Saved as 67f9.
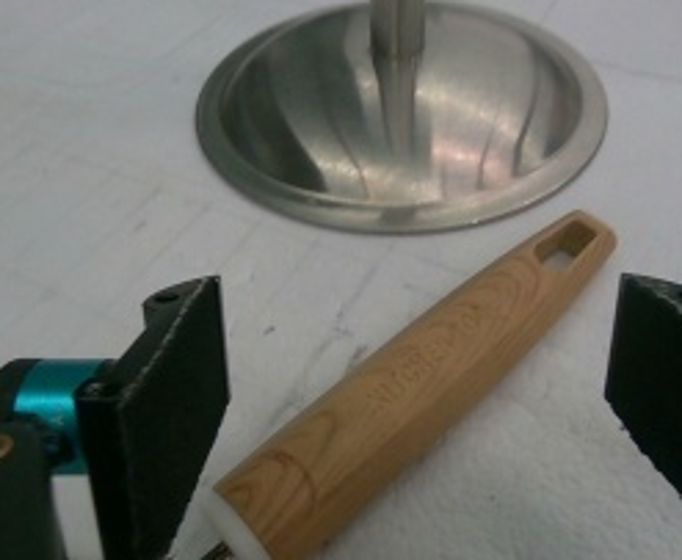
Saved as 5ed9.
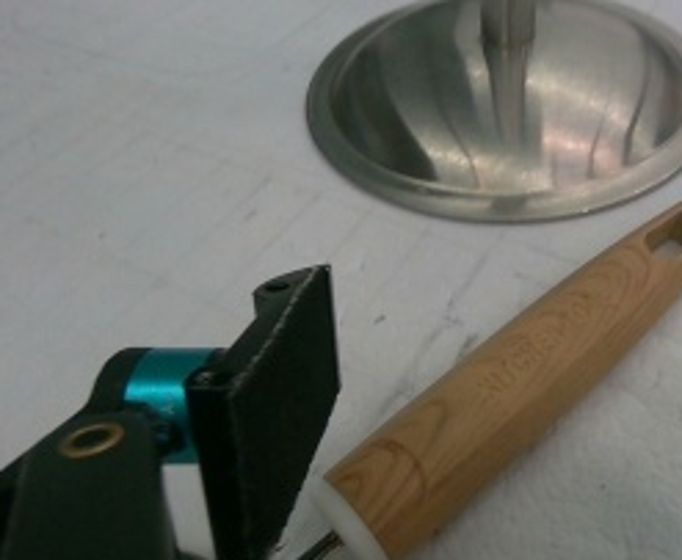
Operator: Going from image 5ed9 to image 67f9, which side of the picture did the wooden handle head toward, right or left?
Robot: Left
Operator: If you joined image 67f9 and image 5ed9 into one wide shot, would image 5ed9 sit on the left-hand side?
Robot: Yes
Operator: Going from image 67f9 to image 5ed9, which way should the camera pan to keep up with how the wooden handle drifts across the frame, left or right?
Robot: Right
